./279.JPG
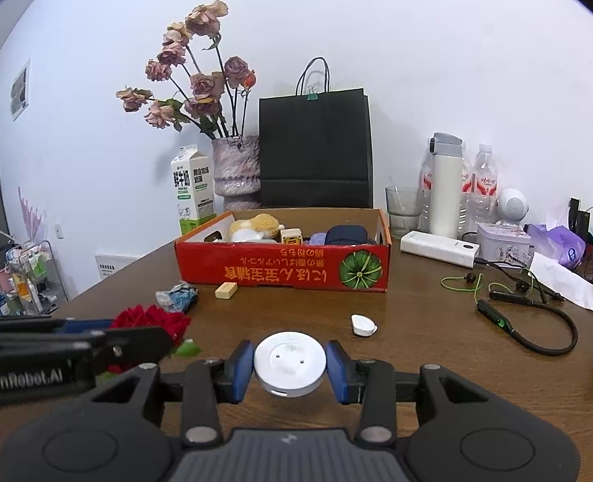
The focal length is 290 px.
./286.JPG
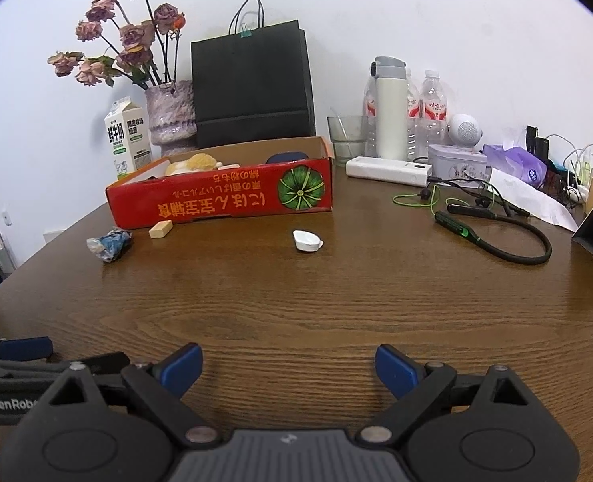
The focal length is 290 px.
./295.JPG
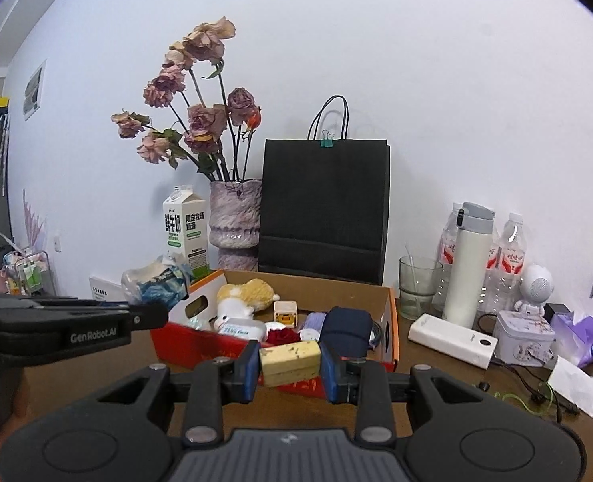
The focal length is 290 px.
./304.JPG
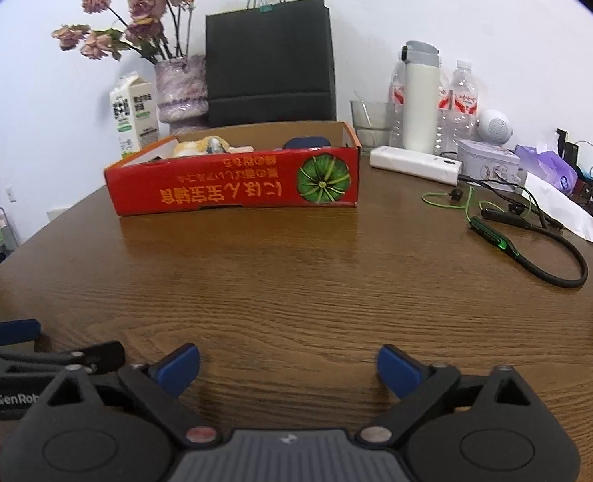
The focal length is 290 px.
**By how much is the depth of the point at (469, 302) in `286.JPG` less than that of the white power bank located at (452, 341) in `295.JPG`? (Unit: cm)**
19.1 cm.

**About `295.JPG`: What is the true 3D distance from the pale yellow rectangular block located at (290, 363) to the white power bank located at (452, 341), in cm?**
About 38.4 cm.

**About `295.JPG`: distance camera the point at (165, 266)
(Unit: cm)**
About 23.4 cm.

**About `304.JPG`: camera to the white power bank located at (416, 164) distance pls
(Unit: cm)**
About 43.1 cm.

